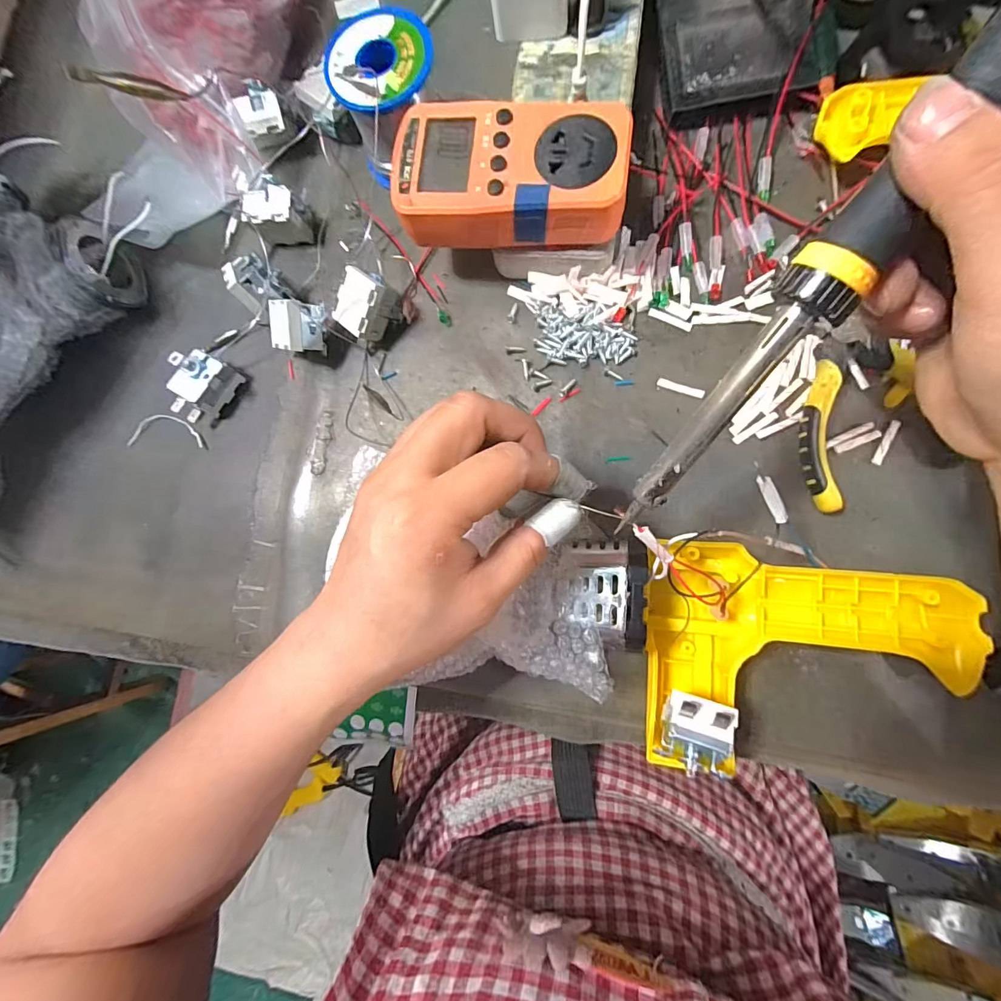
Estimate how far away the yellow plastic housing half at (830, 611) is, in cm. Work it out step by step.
Opposite edges: (646, 654), (993, 650)
Real size ≈ 18.3 cm
Size in pixels = √((993 - 646)² + (654 - 650)²) = 347 px
Focal length ≈ 440 px
Distance = focal length × real size / size in pixels = 440 × 18.3 / 347 = 23.2 cm
